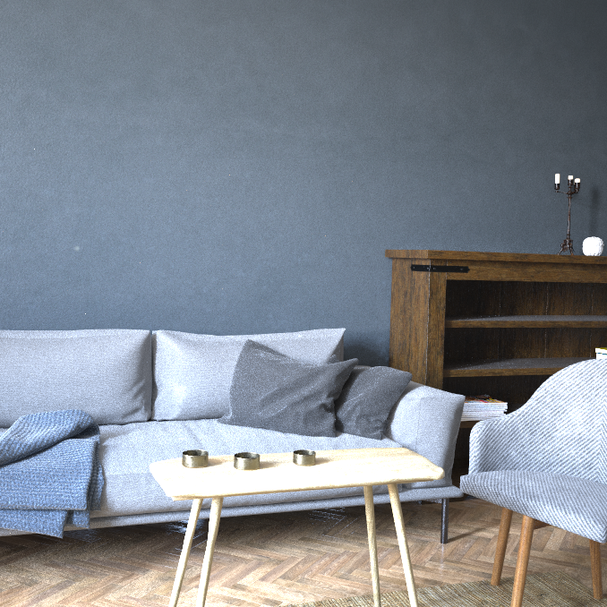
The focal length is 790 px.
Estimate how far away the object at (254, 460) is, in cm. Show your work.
Edge pixels: (181, 459), (315, 459)
Physical size ~ 36.8 cm
Size in the image = 315 - 181 = 134 px
Depth = focal length * physical size / size in the image = 790 * 36.8 / 134 = 217.0 cm
